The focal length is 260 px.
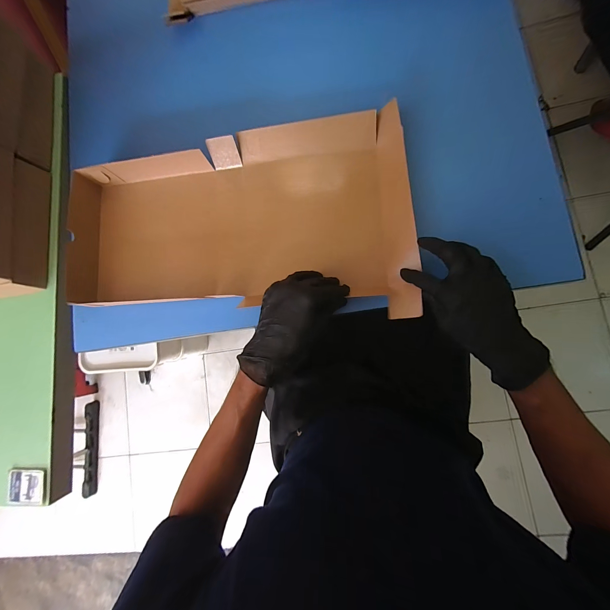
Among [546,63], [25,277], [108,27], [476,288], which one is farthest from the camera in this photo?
[546,63]

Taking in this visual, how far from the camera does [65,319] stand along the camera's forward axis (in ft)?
1.554

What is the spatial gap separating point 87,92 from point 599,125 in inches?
58.94

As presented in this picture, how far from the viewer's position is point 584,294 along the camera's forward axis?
0.973 metres

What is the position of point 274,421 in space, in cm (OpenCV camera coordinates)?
(-6.1, 23.7, 54.0)

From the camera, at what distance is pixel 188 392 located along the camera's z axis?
3.968 ft

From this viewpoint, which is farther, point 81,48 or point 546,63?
point 546,63

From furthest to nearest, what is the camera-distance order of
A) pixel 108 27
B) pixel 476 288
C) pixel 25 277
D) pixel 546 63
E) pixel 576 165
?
pixel 546 63, pixel 576 165, pixel 108 27, pixel 25 277, pixel 476 288

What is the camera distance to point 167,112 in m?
0.546

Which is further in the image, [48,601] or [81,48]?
[48,601]

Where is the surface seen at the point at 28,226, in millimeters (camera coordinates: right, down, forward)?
(-481, -137, 460)

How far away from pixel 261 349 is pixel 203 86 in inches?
22.77

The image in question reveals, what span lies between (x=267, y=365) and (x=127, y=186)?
0.454m

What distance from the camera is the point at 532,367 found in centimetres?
28.7

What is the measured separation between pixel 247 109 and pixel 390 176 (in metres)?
0.405

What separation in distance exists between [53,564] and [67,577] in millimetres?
82

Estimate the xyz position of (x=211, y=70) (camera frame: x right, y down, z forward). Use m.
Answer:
(-0.190, -0.477, 0.539)

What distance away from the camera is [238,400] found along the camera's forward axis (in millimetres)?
327

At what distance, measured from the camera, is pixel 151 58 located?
505 mm

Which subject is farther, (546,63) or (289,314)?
(546,63)

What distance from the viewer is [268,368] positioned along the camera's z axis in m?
0.309

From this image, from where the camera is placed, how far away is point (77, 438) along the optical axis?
3.843ft

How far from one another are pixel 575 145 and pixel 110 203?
1.511 meters
